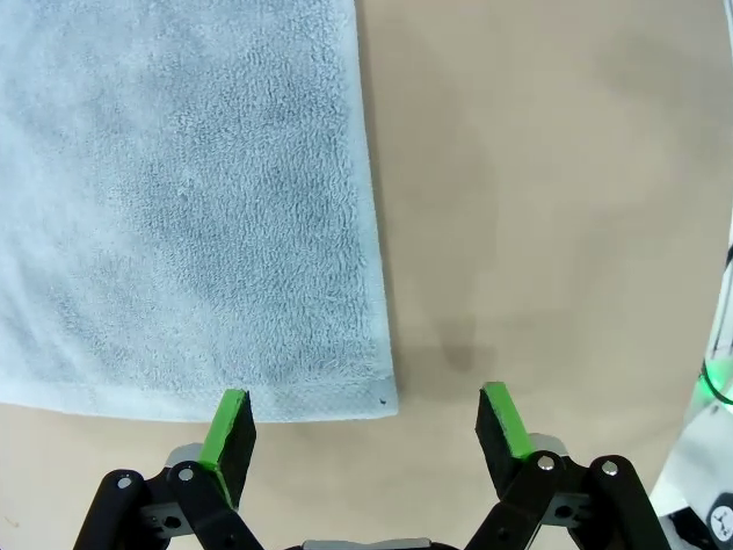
**Does the camera see the surface at (50, 275) at a greater distance than the surface at (168, 38)? Reply YES or NO.**
YES

**Let me know the depth of the surface at (450, 436). [cm]**
16.7

**What is the depth value of the surface at (550, 143), in cm?**
12.8

**How far into the scene is the surface at (82, 103), counting from the camera, in cm?**
12.3

